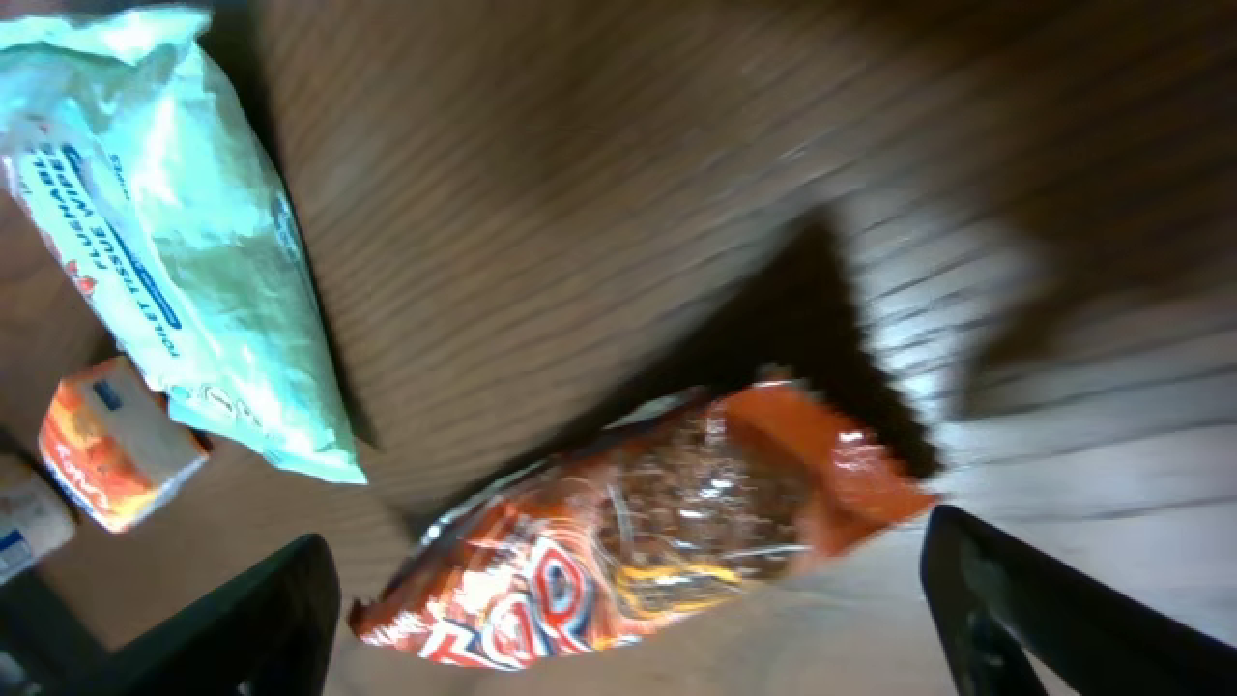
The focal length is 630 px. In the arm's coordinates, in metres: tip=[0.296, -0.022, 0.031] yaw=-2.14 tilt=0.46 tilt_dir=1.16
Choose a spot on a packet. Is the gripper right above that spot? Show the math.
Packet: at (727, 492)
Where the gripper would land: (662, 493)
Gap right in the image ≈ 0.010 m
Gap up in the image ≈ 0.003 m
Image right, in the arm's axes = (cos(yaw), sin(yaw)) = (cos(-2.14), sin(-2.14)) = (-0.539, -0.842)
Image up, in the arm's axes = (-sin(yaw), cos(yaw)) = (0.842, -0.539)
Move = gap right × image right + gap up × image up = 0.010 × (-0.539, -0.842) + 0.003 × (0.842, -0.539) = (-0.003, -0.010) m
Goal = tip + move = (0.296, -0.022) + (-0.003, -0.010) = (0.293, -0.032) m
Distance to move = √((-0.003)² + (-0.010)²) = 0.010 m
Lined up (within 0.02 m)? 0.010 < 0.02, so yes
